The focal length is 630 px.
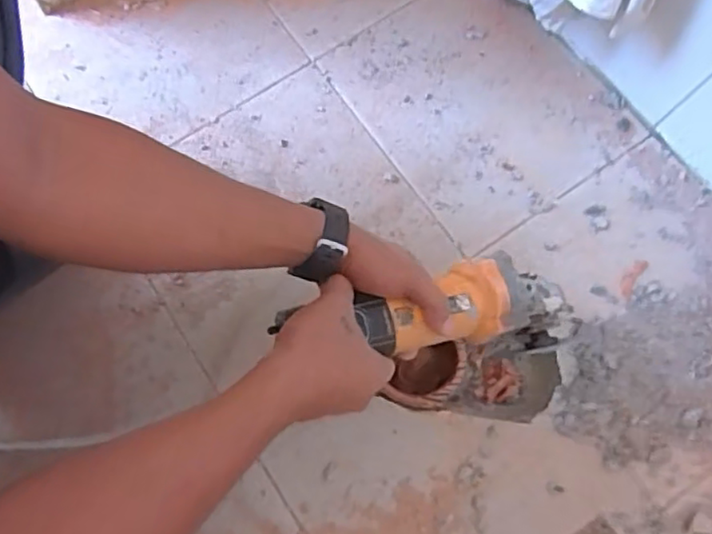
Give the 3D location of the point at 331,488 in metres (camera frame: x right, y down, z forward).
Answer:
(-0.027, 0.216, 0.638)

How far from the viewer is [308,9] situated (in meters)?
0.79

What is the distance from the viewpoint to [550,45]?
2.566 feet

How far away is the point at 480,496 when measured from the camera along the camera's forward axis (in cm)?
64.9

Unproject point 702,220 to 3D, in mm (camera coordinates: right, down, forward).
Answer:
(383, -55, 744)

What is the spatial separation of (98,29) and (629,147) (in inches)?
26.00

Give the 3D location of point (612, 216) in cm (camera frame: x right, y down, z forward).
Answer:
(28.3, -5.9, 73.3)

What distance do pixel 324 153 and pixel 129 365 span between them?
31.7 centimetres

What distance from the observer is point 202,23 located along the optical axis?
2.543 feet

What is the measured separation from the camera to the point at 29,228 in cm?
35.9

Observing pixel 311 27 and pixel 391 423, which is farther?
pixel 311 27

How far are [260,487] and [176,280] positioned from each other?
23.1 centimetres

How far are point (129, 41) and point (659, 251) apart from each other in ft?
2.20

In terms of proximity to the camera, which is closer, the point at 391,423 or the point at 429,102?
the point at 391,423

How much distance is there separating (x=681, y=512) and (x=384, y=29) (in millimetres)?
612

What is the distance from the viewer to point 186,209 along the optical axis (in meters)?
0.43

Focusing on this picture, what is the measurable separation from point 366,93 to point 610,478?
0.49 meters

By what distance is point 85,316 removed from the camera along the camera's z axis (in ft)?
2.16

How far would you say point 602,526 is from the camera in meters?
0.66

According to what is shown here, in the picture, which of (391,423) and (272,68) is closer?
(391,423)

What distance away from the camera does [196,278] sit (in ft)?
2.25
